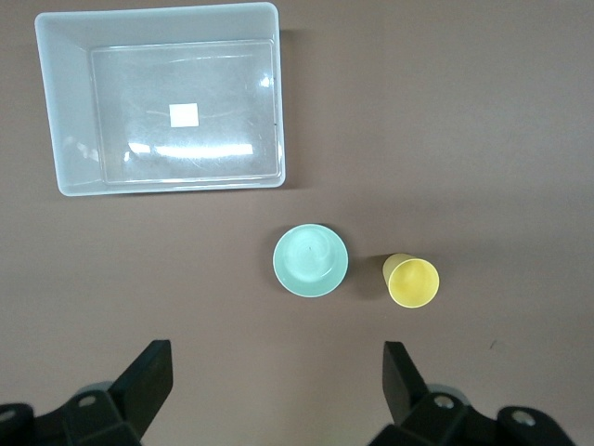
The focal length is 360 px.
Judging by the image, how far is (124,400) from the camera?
11.4 centimetres

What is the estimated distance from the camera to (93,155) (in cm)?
57.7

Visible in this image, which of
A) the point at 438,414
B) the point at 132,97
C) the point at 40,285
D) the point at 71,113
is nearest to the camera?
the point at 438,414

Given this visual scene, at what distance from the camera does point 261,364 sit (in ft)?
2.128

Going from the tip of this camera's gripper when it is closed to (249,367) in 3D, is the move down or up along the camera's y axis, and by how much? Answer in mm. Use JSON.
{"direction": "down", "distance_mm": 192}

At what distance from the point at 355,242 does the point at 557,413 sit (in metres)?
0.502

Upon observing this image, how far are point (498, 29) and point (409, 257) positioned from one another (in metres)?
0.388

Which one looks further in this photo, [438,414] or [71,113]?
[71,113]

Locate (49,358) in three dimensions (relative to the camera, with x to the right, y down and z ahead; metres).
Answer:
(-0.452, 0.237, 0.644)

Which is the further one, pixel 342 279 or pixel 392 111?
pixel 342 279

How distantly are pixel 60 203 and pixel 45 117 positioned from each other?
0.459 ft

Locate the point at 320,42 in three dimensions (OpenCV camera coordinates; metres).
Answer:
(0.033, -0.292, 0.566)

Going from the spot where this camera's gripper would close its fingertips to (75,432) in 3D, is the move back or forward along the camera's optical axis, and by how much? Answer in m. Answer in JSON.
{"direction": "back", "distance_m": 0.074}

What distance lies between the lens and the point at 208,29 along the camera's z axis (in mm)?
524

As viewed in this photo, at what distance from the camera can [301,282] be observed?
61.4 cm

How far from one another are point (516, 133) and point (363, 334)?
0.427 m

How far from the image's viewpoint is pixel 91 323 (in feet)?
2.084

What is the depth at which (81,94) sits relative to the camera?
0.554 meters

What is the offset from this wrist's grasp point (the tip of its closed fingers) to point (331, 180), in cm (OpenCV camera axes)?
(6.3, -13.9, 43.5)

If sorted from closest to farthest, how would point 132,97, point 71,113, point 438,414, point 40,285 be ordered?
point 438,414, point 71,113, point 132,97, point 40,285

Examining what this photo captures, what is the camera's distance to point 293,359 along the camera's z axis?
2.124ft

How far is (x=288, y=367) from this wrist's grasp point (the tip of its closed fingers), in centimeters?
52.2

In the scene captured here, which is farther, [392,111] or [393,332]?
[393,332]

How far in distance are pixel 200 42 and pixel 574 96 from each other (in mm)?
609

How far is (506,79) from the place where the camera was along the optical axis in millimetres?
575

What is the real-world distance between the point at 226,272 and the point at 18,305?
37.5 centimetres

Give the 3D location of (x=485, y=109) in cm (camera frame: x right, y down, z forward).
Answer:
(30.3, -19.2, 58.1)
